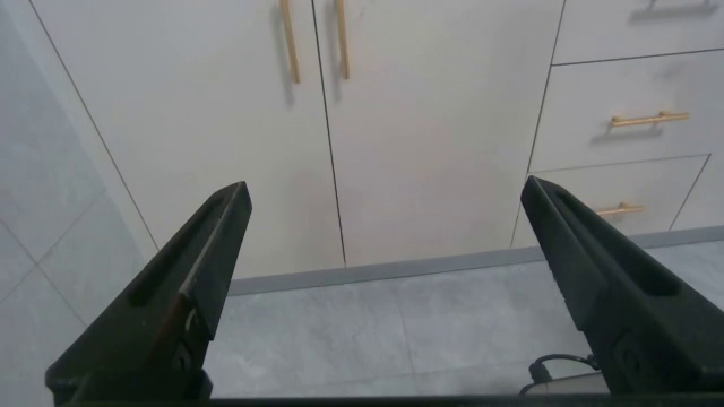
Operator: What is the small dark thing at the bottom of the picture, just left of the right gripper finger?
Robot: A black cord or cable
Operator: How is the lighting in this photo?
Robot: Dim and slightly greyish
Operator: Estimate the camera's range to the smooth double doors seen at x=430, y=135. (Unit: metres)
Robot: 0.726 m or so.
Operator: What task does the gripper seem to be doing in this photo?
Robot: No clear task is visible; the open, empty gripper is just facing some furniture.
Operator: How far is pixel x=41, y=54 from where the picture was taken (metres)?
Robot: 0.557 m.
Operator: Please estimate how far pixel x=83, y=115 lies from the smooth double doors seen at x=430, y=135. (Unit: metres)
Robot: About 0.614 m.
